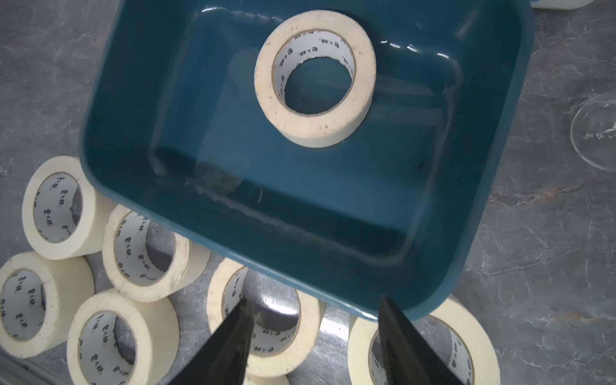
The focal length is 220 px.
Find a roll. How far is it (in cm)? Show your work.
Location: (317, 34)
Edge pixels: (255, 68), (373, 88)
Size in the image = √((373 − 255)² + (88 − 68)²) = 120 px
Real size ≈ 11.5 cm
Distance from the camera = focal length × real size ÷ size in the image = 220 × 11.5 ÷ 120 = 21.1 cm
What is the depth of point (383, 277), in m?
0.20
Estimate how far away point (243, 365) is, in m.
0.09
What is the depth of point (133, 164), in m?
0.26
